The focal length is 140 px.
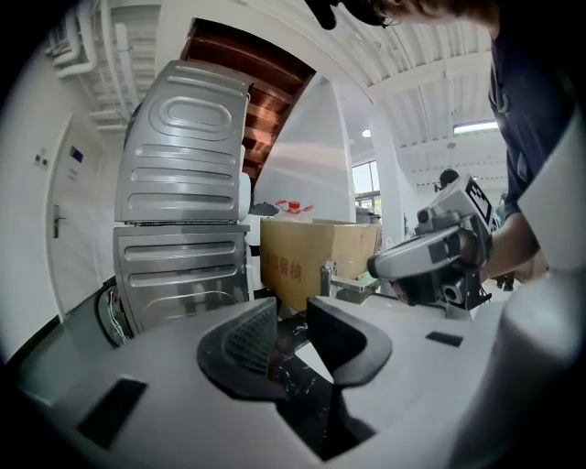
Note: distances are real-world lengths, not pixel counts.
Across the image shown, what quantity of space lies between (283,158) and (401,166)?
398.2 centimetres

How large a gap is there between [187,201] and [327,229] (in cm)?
52.6

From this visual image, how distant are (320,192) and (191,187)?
1048 millimetres

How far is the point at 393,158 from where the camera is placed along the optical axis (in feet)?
4.708

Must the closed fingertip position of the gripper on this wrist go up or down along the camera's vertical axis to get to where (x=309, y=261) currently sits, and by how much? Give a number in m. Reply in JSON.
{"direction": "down", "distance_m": 0.074}

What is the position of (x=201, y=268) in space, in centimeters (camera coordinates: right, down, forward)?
(-34.0, 14.3, 45.9)

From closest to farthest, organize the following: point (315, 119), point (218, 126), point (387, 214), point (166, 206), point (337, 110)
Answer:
point (166, 206)
point (218, 126)
point (337, 110)
point (315, 119)
point (387, 214)

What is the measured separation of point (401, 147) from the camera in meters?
2.496

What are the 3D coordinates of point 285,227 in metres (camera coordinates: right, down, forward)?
(-0.033, -0.017, 0.676)

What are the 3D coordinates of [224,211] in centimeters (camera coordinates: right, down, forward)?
(-26.8, -8.0, 51.6)

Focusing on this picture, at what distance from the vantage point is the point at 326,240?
509mm

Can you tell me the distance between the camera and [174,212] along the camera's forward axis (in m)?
0.397

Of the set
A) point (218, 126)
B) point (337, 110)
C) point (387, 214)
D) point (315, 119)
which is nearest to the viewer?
point (218, 126)

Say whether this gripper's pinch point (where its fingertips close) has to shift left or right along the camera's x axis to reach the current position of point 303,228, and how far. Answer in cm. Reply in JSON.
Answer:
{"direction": "right", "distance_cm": 4.1}

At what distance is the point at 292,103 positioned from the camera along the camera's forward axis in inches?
48.90

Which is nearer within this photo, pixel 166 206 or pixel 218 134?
pixel 166 206

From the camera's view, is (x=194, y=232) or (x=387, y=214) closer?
(x=194, y=232)

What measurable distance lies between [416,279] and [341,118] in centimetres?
145.3

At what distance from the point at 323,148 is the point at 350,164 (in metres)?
0.324

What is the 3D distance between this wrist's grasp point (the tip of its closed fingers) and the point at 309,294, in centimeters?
51.3

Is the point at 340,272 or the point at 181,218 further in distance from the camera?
the point at 340,272

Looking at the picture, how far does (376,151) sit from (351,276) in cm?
186.6

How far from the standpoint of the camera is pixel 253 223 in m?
1.236

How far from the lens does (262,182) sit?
215.8 centimetres

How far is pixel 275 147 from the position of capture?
1.814 m

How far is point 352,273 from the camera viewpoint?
610 millimetres

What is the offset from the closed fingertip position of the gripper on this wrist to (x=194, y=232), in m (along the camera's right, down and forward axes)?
(-0.364, -0.049, 0.334)
